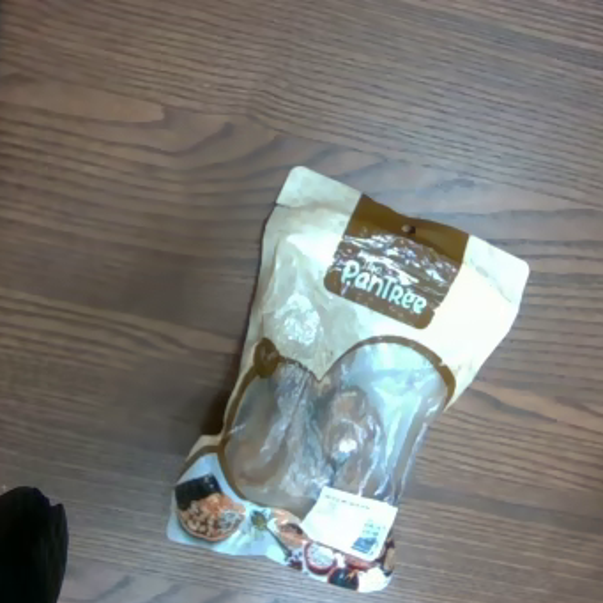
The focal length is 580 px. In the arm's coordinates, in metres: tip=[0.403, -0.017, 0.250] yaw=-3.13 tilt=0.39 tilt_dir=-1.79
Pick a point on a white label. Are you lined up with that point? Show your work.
White label: at (349, 522)
Spot straight below the gripper: (294, 347)
Offset right in the image ≈ 0.031 m
Offset up in the image ≈ -0.099 m
Image right, in the arm's axes = (cos(yaw), sin(yaw)) = (cos(-3.13), sin(-3.13)) = (-1.000, -0.012)
Image up, in the arm's axes = (-sin(yaw), cos(yaw)) = (0.012, -1.000)
Move = offset right × image right + offset up × image up = 0.031 × (-1.000, -0.012) + (-0.099) × (0.012, -1.000) = (-0.032, 0.099) m
New position = tip + move = (0.403, -0.017) + (-0.032, 0.099) = (0.371, 0.082) m
Distance to move = √((-0.032)² + 0.099²) = 0.104 m
Lined up (within 0.02 m)? 0.104 ≥ 0.02, so no
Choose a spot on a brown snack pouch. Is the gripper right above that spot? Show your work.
Brown snack pouch: at (388, 292)
Spot straight below the gripper: (294, 347)
Offset right in the image ≈ 0.054 m
Offset up in the image ≈ 0.031 m
Image right, in the arm's axes = (cos(yaw), sin(yaw)) = (cos(-3.13), sin(-3.13)) = (-1.000, -0.012)
Image up, in the arm's axes = (-sin(yaw), cos(yaw)) = (0.012, -1.000)
Move = offset right × image right + offset up × image up = 0.054 × (-1.000, -0.012) + 0.031 × (0.012, -1.000) = (-0.054, -0.032) m
New position = tip + move = (0.403, -0.017) + (-0.054, -0.032) = (0.349, -0.049) m
Distance to move = √((-0.054)² + (-0.032)²) = 0.063 m
Lined up (within 0.02 m)? 0.063 ≥ 0.02, so no
